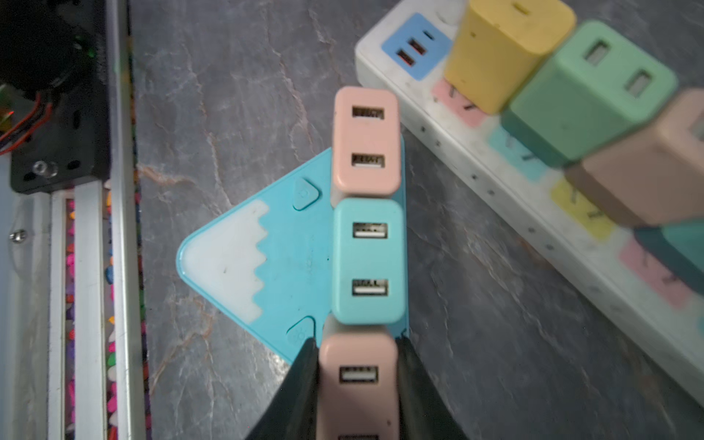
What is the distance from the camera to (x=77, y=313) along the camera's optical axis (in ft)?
0.575

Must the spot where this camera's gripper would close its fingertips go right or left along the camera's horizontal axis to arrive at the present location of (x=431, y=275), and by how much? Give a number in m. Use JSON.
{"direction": "right", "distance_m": 0.050}

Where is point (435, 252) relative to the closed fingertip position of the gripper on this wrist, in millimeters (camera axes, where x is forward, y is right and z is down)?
(64, 53, -28)

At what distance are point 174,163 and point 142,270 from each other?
0.249ft

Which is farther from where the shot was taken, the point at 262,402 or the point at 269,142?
the point at 269,142

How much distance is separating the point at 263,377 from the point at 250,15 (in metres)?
0.257

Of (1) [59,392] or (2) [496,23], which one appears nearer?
(2) [496,23]

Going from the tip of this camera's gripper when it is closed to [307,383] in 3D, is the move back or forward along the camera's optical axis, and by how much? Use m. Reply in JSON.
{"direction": "back", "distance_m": 0.021}

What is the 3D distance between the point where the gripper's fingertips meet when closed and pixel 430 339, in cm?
7.6

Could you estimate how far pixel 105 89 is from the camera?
0.203 meters

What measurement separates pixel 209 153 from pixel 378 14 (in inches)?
6.48

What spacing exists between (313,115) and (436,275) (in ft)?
0.444

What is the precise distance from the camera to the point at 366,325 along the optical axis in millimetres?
85

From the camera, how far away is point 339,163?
0.089 metres

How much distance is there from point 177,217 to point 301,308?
126mm

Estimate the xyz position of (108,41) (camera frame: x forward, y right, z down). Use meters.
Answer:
(0.211, -0.210, -0.139)

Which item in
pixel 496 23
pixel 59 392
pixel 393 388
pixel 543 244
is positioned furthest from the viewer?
pixel 59 392

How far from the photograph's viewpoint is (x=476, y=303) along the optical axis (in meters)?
0.153

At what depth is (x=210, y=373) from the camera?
159 mm

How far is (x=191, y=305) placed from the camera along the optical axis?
168 mm

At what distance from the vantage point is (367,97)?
96 mm

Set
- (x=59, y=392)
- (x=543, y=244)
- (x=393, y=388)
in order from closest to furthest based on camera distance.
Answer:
(x=393, y=388) → (x=543, y=244) → (x=59, y=392)

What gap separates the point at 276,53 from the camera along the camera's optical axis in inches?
7.67

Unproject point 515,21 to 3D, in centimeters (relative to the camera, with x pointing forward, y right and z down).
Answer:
(10.6, 7.0, -7.8)

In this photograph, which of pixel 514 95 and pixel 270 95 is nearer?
pixel 514 95

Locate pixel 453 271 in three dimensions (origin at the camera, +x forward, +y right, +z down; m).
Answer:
(0.157, 0.064, 0.033)

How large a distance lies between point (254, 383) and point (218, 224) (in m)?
0.099
